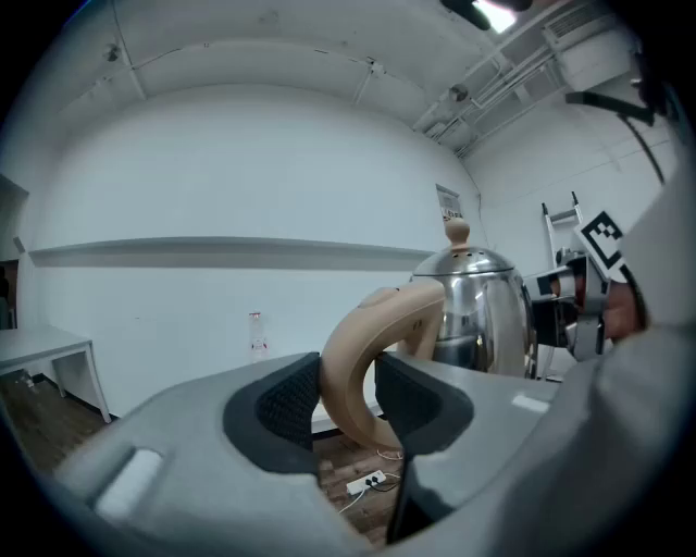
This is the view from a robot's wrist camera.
Prompt: Can the camera see the tan handle right now? Reply YES or NO.
Response: YES

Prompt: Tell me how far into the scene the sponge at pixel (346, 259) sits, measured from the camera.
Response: There isn't a sponge in this view.

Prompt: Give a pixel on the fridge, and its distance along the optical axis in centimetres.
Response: I'd need a view that shows the fridge, and this one doesn't.

